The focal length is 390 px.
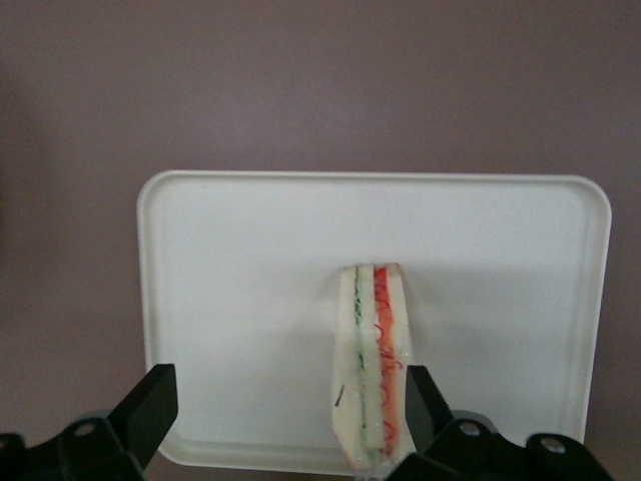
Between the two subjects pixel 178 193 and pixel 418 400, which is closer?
pixel 418 400

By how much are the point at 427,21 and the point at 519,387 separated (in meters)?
0.306

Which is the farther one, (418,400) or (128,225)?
(128,225)

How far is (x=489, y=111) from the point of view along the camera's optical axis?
0.301 metres

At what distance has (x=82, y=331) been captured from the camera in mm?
352

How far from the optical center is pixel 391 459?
0.239 m

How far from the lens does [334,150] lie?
31.4 cm

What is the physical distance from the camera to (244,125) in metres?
0.316

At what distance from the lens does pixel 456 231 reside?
1.030 ft

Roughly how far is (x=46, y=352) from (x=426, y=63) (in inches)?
16.43

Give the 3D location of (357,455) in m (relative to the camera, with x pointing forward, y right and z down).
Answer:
(0.240, 0.021, 0.130)

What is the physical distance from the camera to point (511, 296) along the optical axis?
0.318 meters

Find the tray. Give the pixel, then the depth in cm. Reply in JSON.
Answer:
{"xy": [249, 301], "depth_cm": 33.4}

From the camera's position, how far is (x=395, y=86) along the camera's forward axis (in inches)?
11.96

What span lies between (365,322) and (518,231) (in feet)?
0.474

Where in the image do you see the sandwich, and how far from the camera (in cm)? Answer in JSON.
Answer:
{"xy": [374, 366], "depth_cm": 26.6}

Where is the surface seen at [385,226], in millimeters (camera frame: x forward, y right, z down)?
(317, 50, -15)

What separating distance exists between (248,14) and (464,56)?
0.562ft

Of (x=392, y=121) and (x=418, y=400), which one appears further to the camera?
(x=392, y=121)
